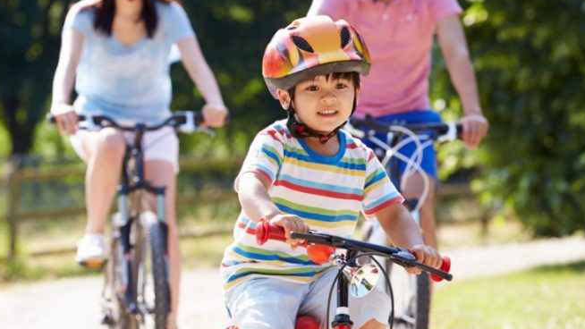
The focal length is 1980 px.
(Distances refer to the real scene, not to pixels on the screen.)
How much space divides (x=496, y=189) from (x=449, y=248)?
771 cm

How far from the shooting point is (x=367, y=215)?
650cm

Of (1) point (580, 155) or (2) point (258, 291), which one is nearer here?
(2) point (258, 291)

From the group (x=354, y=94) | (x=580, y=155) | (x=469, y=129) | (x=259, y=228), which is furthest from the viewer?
(x=580, y=155)

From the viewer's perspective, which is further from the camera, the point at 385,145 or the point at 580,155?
the point at 580,155

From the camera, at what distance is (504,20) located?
750 inches

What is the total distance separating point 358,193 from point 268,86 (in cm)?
43

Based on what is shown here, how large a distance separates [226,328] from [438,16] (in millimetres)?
3500

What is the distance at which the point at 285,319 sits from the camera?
5731 mm

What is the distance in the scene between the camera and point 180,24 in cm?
971

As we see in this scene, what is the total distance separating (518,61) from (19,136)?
1364 inches

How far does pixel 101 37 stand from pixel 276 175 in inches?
147

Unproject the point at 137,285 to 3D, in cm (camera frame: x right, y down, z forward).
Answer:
(-69, 54, 882)

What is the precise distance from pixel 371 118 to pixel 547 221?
12301 mm

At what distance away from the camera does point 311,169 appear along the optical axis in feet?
19.7

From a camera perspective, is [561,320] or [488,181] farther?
[488,181]

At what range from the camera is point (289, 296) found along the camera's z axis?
5.86 meters

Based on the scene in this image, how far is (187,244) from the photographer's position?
2795 centimetres

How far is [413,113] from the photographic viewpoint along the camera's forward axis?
9.17 meters

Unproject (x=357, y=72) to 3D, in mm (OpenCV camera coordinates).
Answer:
(194, -274, 5899)

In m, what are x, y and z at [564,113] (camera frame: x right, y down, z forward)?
(2.77, -0.51, 20.16)

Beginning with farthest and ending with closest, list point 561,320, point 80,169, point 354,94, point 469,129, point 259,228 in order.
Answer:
point 80,169, point 561,320, point 469,129, point 354,94, point 259,228

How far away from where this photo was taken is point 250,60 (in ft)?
169
